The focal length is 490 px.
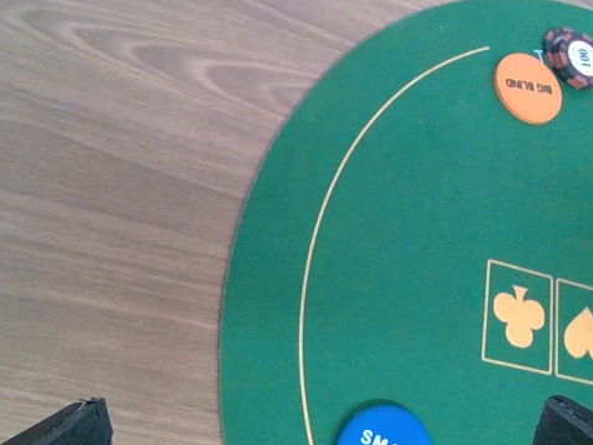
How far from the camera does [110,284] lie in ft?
0.70

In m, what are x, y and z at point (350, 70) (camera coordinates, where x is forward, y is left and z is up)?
(0.280, -0.031, 0.085)

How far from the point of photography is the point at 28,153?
0.730 feet

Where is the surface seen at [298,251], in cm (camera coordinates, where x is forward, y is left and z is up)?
(23.7, -0.1, -1.4)

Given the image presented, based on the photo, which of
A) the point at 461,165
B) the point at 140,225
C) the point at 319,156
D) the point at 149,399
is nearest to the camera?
the point at 149,399

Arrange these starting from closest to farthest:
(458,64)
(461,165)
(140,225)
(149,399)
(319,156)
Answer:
(149,399), (140,225), (319,156), (461,165), (458,64)

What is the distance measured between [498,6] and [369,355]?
251 millimetres

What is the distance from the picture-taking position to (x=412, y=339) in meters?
0.24

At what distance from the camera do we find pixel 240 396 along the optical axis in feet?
0.68

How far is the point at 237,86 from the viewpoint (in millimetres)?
260

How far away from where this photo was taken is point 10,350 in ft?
0.64

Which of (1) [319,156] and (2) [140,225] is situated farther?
(1) [319,156]

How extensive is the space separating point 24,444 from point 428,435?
0.19m

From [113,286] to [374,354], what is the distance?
4.82 inches

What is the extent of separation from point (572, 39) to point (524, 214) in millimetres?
135

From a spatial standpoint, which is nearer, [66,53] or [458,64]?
[66,53]

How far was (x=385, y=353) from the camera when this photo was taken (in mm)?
231

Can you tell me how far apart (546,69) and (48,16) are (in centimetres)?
29.0

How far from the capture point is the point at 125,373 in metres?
0.20

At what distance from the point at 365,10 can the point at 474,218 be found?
0.14 meters

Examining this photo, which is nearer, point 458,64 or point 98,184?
point 98,184

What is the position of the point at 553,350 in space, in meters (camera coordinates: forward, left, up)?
(0.255, -0.139, -0.069)

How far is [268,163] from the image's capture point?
24.9cm
